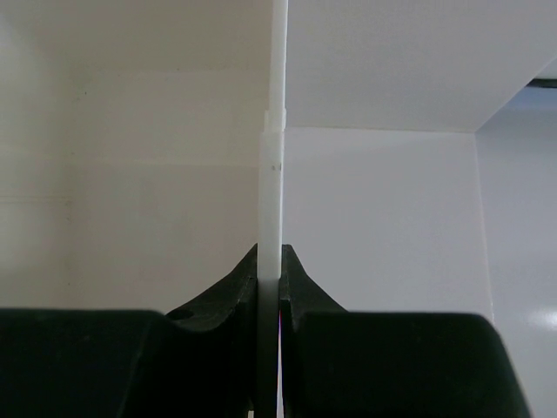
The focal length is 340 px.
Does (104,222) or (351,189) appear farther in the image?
(351,189)

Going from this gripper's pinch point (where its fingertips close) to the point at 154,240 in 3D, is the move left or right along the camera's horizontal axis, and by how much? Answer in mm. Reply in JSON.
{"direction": "left", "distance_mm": 71}

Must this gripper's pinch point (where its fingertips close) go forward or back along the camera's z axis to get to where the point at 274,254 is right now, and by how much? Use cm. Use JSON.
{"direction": "back", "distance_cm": 5.0}

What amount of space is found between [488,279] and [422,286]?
0.119m

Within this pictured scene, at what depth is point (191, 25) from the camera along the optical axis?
0.569ft

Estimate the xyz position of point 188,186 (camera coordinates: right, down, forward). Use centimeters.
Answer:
(-5.6, -1.1, 19.7)

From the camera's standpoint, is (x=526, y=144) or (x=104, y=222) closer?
(x=104, y=222)

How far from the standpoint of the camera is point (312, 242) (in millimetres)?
649

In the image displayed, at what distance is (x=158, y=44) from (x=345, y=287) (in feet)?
1.748

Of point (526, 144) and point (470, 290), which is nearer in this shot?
point (470, 290)

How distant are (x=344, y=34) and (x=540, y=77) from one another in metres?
0.432

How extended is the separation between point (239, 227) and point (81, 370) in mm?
161

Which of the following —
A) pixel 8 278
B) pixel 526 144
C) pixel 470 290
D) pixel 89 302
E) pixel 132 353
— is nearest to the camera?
pixel 132 353

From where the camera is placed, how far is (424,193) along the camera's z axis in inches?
25.91

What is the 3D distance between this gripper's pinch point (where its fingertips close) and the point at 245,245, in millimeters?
44

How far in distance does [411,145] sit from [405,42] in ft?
0.861

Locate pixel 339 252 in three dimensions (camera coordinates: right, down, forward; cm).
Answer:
(10.1, 8.6, 64.3)

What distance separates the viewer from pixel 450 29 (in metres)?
0.426

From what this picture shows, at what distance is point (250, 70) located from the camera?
191 millimetres

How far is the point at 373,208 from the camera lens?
658 millimetres

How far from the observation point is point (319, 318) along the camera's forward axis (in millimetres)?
34

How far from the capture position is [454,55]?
18.54 inches

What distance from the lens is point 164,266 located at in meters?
0.196

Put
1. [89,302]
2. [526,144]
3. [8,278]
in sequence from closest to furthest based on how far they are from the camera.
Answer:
[8,278] → [89,302] → [526,144]

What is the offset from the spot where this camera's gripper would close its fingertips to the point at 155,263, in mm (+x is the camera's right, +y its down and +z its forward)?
(-70, 14, 48)

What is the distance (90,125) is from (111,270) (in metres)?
0.086

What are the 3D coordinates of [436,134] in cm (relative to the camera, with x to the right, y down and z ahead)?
(30.2, -14.4, 68.3)
